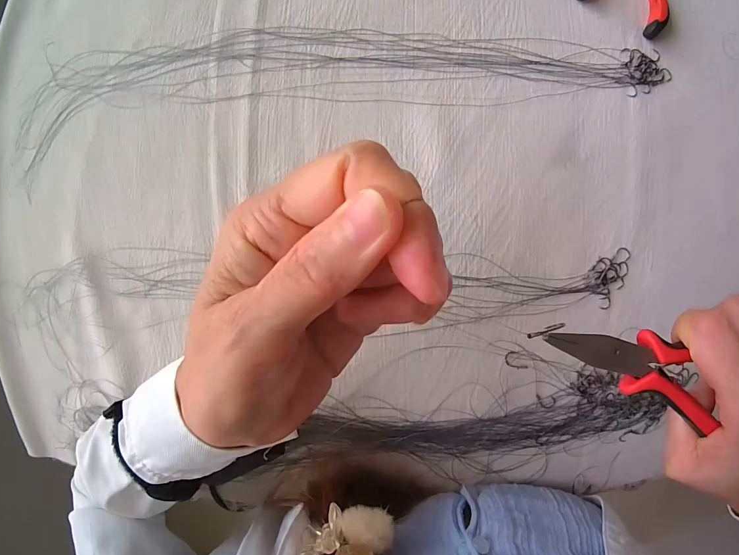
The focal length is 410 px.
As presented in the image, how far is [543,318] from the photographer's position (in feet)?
0.73

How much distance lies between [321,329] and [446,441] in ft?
0.50

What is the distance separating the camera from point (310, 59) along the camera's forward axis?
0.683 feet

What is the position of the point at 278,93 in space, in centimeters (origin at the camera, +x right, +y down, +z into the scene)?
(-5.6, -10.5, 21.4)

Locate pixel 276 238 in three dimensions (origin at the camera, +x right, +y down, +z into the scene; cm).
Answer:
(-2.5, -1.0, 10.6)

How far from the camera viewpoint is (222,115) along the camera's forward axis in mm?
218

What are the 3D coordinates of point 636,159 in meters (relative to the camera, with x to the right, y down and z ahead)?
(0.159, -0.075, 0.200)

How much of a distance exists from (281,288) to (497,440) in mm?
206

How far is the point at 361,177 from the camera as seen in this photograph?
9.6cm

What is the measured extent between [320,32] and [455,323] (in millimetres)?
190

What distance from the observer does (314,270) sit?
0.09 meters

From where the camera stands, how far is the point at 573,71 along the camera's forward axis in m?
0.19

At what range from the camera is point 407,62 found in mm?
204

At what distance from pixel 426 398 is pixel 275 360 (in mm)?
160

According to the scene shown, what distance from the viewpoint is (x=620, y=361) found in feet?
0.40

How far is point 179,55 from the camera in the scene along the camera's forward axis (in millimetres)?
213
